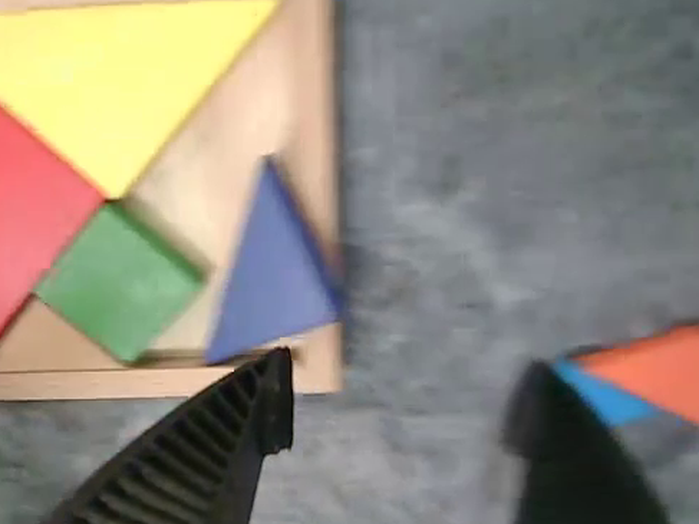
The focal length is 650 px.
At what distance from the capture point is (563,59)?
0.561ft

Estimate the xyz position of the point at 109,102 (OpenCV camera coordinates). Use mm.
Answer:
(-63, -42, 170)

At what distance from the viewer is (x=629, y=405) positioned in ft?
0.636

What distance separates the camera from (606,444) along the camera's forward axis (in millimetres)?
100

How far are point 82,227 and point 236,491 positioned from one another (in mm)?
110

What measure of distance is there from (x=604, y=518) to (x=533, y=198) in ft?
0.363

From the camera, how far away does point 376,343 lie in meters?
0.198

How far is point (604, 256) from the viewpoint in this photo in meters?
0.186

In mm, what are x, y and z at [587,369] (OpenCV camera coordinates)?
(70, 32, 190)

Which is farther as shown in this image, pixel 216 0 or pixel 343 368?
pixel 343 368

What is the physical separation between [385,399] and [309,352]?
32 millimetres

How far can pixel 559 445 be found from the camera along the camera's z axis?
0.100 metres

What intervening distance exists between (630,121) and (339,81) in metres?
0.079

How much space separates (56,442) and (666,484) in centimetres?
19.9

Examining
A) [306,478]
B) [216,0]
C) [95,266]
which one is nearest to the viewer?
[216,0]

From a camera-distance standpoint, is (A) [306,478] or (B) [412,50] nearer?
(B) [412,50]

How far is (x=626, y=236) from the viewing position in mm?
184

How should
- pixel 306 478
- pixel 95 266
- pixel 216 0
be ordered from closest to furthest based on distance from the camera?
pixel 216 0, pixel 95 266, pixel 306 478

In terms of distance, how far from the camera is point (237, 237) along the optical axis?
182 millimetres

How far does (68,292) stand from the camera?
0.186 m

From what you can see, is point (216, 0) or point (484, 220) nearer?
point (216, 0)

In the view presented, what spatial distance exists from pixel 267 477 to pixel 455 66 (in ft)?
0.464

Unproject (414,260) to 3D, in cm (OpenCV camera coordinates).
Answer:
(1.9, 0.0, 18.9)
